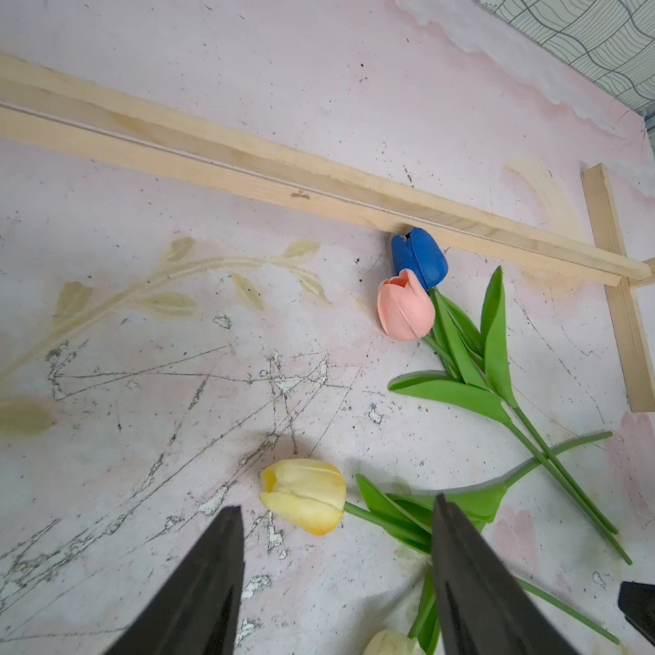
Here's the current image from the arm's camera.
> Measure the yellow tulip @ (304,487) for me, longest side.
Somewhere around 4.4 cm.
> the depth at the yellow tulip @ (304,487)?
The yellow tulip @ (304,487) sits about 17.9 cm away.
